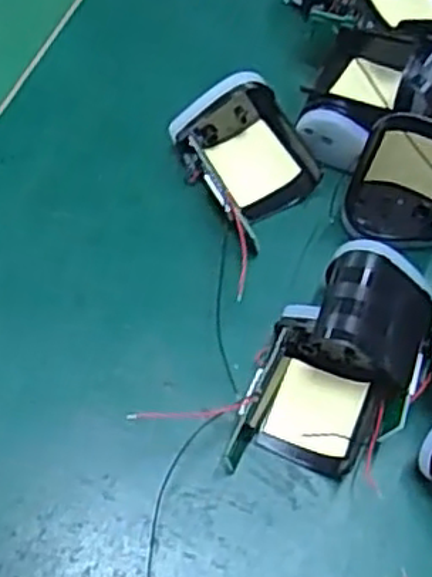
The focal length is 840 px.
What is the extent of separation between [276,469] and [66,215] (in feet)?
0.354

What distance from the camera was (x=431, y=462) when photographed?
9.19 inches

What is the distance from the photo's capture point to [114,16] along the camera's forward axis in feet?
1.050

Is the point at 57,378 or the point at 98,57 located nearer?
the point at 57,378

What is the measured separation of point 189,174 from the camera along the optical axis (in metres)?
0.287

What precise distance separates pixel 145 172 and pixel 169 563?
0.129 m

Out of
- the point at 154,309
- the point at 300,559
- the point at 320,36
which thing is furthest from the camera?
the point at 320,36

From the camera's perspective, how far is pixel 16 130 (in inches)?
11.41

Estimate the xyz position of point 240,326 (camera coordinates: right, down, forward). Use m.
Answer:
(0.008, 0.012, 0.260)

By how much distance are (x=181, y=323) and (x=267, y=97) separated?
0.082 m

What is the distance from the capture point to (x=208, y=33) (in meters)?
0.316

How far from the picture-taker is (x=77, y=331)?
0.851 ft

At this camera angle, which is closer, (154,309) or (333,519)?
(333,519)

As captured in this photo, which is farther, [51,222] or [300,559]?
[51,222]

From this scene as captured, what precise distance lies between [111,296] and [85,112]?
7.0 cm

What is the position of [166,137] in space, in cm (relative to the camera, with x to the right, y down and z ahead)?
(-1.7, -5.1, 28.9)

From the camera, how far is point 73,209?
0.919 feet

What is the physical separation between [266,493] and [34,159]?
0.443 feet

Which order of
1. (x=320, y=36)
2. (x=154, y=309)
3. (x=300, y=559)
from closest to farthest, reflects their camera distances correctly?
(x=300, y=559), (x=154, y=309), (x=320, y=36)

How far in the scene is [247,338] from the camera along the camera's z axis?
0.844 ft

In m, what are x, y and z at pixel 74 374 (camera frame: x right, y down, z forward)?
(-0.042, 0.026, 0.251)

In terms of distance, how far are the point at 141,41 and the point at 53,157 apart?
0.059 meters

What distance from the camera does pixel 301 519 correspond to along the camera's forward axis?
0.776ft
